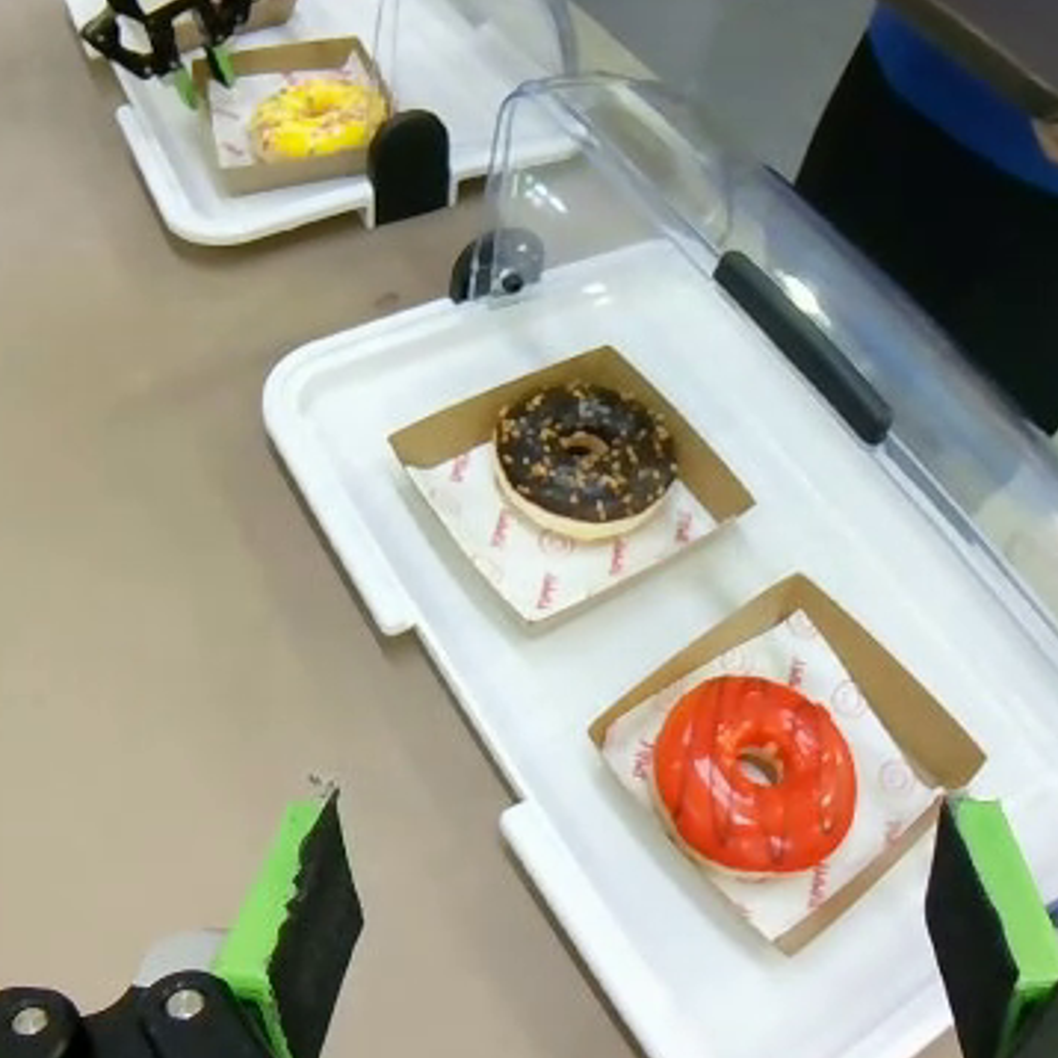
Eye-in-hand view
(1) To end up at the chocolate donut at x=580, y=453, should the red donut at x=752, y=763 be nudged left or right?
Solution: Left
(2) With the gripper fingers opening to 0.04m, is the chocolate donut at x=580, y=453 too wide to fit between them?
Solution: Yes
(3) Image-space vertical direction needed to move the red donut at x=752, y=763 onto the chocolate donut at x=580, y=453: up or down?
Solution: Up
